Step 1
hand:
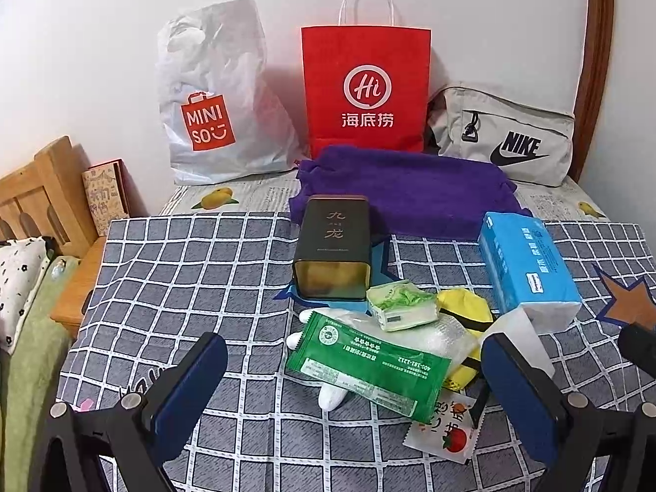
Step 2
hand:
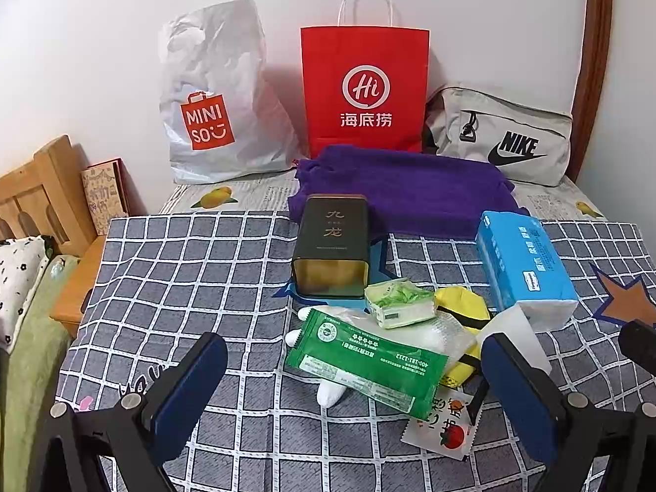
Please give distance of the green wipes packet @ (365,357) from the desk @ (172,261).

0.303 m

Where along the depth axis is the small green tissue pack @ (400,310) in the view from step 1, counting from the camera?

0.253 m

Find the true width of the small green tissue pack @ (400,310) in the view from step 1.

0.059 m

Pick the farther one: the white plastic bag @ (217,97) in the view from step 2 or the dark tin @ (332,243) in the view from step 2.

the white plastic bag

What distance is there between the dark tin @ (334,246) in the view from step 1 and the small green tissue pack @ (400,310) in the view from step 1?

0.099 m

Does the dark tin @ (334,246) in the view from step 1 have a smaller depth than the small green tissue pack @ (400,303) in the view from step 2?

no

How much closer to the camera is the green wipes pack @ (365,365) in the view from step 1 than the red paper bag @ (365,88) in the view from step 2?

0.263 m

